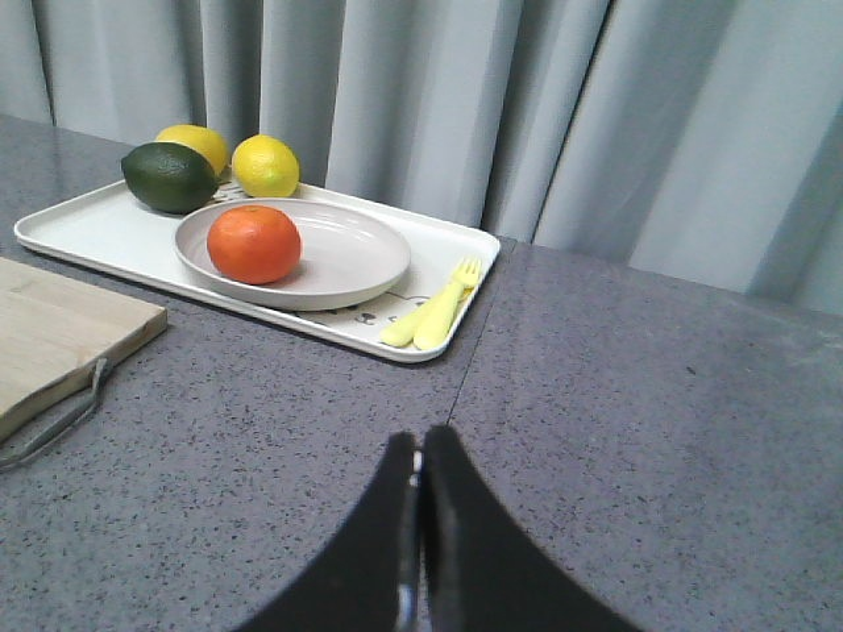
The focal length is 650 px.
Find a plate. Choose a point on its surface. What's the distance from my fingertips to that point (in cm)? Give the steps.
Where the fingertips would meet: at (433, 478), depth: about 11.7 cm
Plate: at (356, 256), depth: about 61.4 cm
Ahead = object depth - fingertip depth = 61.4 - 11.7 = 49.7 cm
Right of the fingertips: about -6.1 cm
Down from the fingertips: about -7.4 cm
Total distance = sqrt(ahead^2 + right^2 + down^2) = sqrt(49.7^2 + (-6.1)^2 + (-7.4)^2) = 50.6 cm
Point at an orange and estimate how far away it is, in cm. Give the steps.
Position in the image: (253, 240)
Opposite edges: (207, 244), (300, 244)
Apparent span = 300 - 207 = 93 px
Real span: about 7.1 cm
Distance = focal length * real span / apparent span = 650 * 7.1 / 93 = 49.6 cm
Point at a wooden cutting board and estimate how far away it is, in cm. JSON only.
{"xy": [62, 323], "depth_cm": 43.2}
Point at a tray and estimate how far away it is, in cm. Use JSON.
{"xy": [103, 231], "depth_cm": 58.7}
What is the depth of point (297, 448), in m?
0.379
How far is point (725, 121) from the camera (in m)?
0.638
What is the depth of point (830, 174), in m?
0.637
